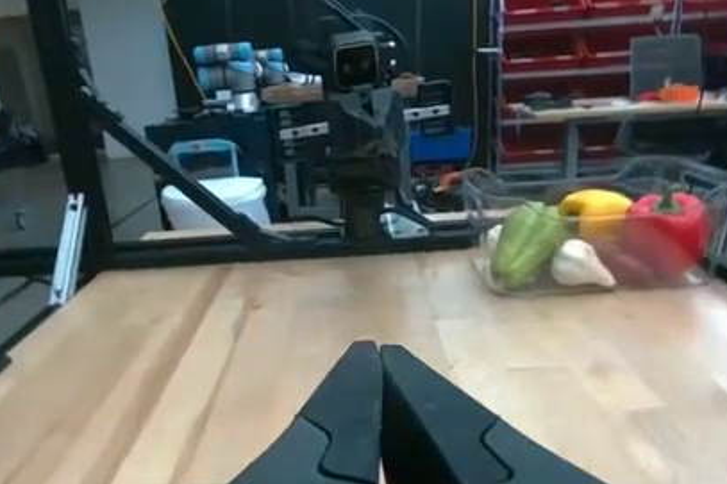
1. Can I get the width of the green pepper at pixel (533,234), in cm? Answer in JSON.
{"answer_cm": 5.8}
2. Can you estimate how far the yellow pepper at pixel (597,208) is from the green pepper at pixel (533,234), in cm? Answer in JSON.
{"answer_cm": 11.1}
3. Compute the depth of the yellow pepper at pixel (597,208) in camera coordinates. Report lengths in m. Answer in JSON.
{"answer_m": 0.651}
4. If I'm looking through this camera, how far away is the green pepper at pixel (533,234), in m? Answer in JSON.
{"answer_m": 0.597}
